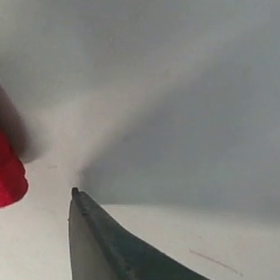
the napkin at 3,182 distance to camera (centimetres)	13.9
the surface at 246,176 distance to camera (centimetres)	12.0
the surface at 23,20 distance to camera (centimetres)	11.1
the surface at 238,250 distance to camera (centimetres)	14.0
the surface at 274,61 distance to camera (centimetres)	9.7
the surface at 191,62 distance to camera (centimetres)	10.3
